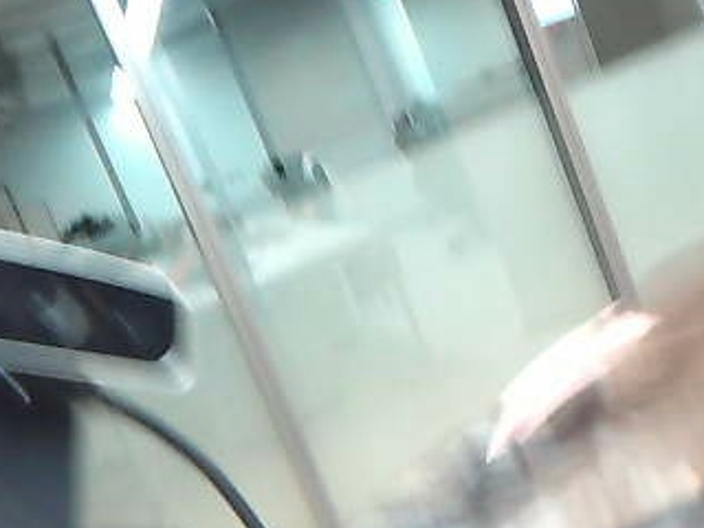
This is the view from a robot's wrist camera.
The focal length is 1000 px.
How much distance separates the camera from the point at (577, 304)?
approx. 2.96 meters
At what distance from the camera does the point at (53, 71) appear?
approx. 3.21 meters
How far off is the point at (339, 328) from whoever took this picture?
approx. 2.83 meters
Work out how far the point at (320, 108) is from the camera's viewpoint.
approx. 2.98 meters
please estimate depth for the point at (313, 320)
approx. 2.82 meters
